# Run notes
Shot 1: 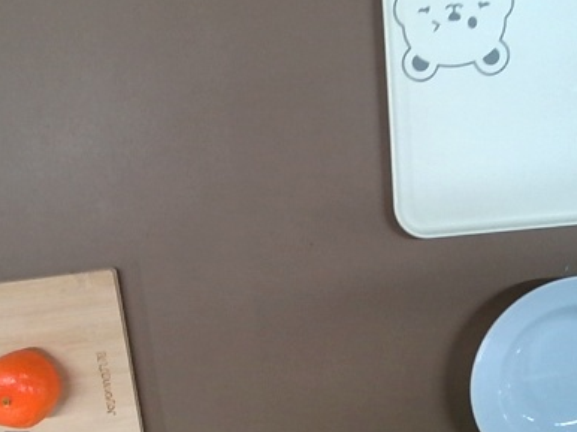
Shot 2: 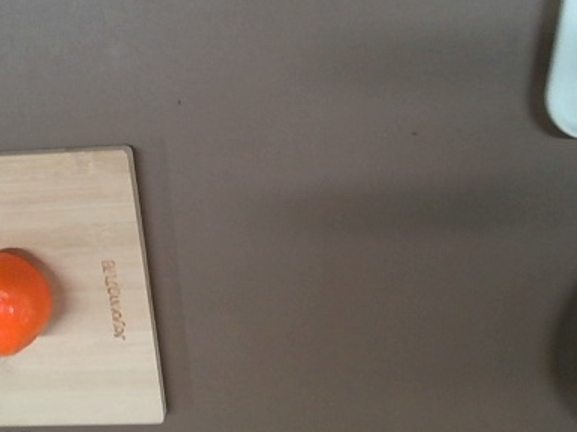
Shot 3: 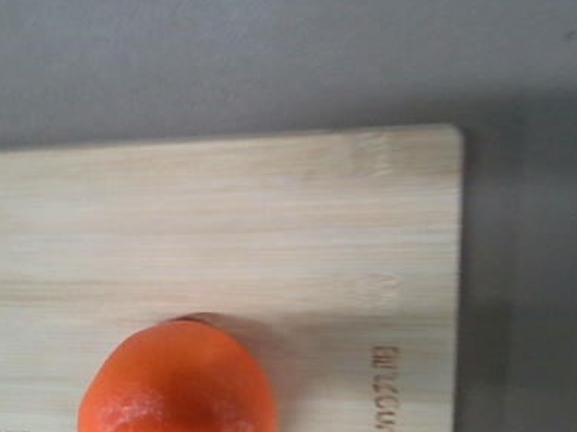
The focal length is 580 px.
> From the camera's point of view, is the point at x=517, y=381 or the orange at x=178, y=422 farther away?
the point at x=517, y=381
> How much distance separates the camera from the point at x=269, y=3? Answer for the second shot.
39.0 centimeters
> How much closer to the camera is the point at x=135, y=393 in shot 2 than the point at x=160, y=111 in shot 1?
10.2 centimeters
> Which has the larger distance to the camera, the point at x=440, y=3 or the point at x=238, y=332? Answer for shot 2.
the point at x=238, y=332
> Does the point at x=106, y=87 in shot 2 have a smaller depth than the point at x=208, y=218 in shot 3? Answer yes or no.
no
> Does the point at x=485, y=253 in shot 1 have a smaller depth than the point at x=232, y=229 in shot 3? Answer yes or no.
no
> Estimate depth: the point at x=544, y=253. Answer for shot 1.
61.6 centimeters
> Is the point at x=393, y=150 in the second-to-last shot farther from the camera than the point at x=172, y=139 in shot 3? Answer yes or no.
yes
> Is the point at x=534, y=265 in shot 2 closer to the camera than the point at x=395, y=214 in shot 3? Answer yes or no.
no
